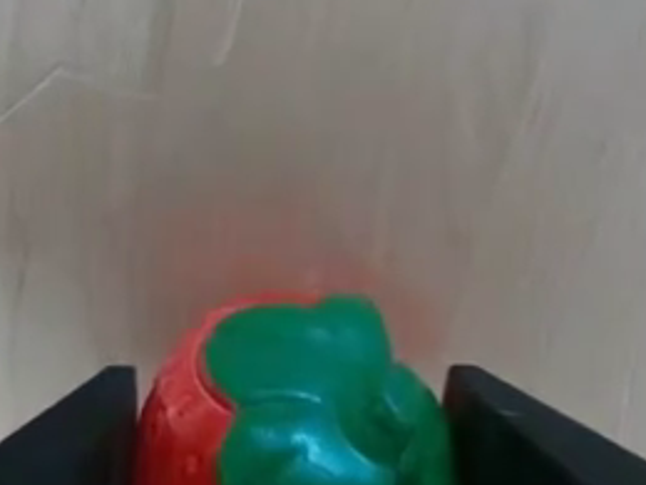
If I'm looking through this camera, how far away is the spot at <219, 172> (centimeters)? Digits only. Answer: 10.5
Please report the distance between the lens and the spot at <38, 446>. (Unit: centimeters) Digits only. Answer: 7.5
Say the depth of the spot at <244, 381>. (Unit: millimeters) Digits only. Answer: 89
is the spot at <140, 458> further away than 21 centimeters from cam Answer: no
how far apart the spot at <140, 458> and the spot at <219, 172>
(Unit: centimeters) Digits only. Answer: 3.8
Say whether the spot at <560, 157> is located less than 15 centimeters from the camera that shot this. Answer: yes
